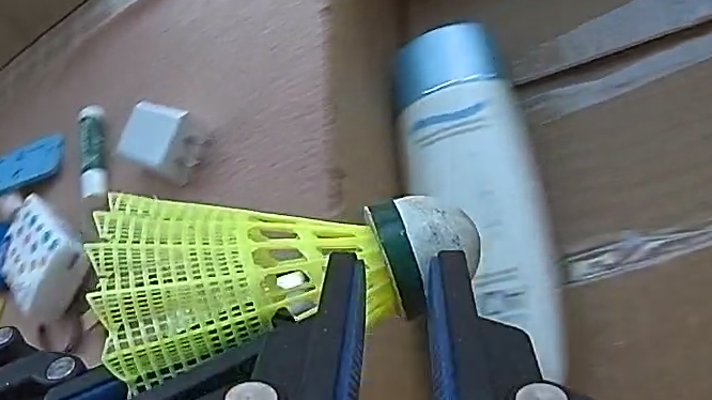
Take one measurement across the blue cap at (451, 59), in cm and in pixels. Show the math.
Real size: about 4.1 cm
Edge pixels: (394, 80), (492, 45)
Size in pixels = sqrt((492 - 394)^2 + (80 - 45)^2) = 104 px
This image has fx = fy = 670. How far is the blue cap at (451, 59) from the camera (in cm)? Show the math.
Distance from the camera = focal length * real size / size in pixels = 670 * 4.1 / 104 = 26.4 cm
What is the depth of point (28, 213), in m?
0.37
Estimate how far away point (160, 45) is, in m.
0.41
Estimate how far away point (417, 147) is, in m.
0.24
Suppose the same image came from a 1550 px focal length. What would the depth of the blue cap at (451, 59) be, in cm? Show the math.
Distance from the camera = focal length * real size / size in pixels = 1550 * 4.1 / 104 = 61.1 cm
